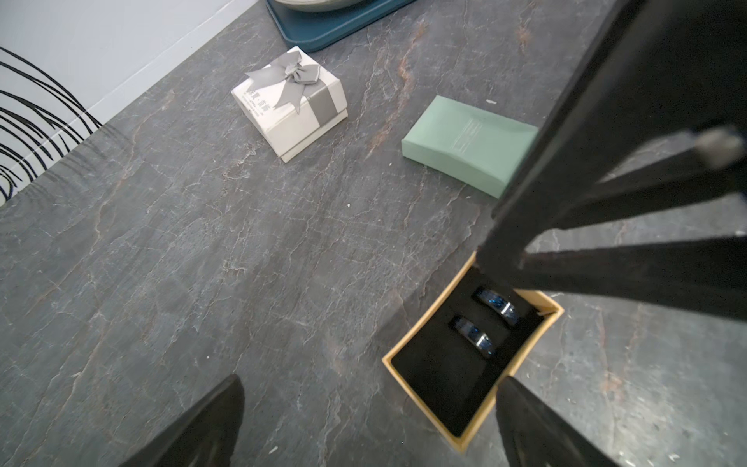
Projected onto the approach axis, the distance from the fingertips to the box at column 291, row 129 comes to 17 cm.
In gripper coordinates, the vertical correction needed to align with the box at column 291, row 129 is 6 cm up.
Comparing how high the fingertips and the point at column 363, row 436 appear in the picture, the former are higher.
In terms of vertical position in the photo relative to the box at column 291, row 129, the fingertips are further down.
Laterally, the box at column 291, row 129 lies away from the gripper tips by 7 cm left.
